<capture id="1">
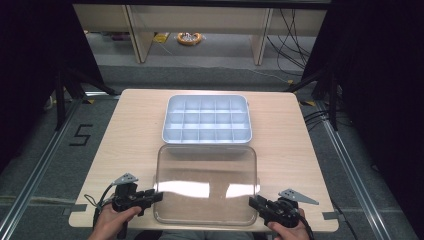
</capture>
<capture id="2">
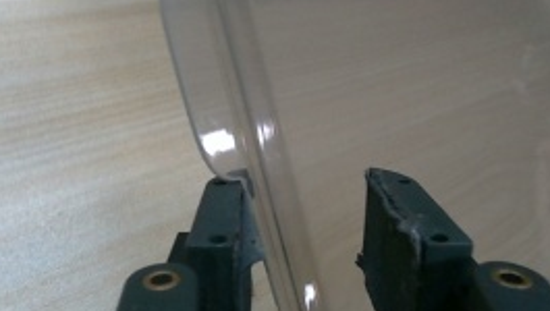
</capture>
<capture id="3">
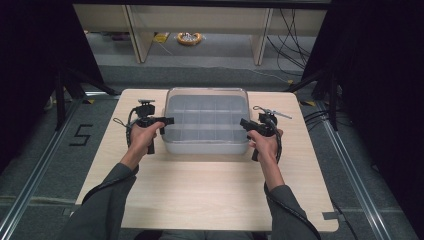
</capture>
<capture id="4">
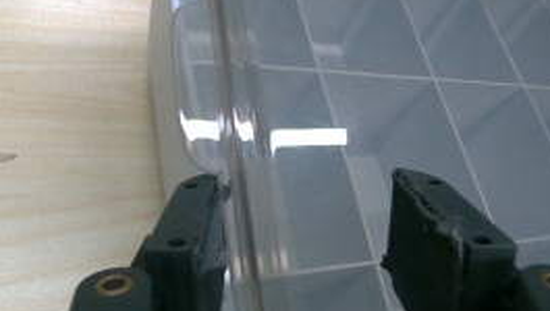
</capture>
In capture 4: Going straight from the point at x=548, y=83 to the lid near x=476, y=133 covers 2.4 inches.
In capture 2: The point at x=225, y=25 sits 7.1 inches from the camera.
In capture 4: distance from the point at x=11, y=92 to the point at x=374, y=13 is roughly 6.6 inches
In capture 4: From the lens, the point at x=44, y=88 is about 7.8 inches away.
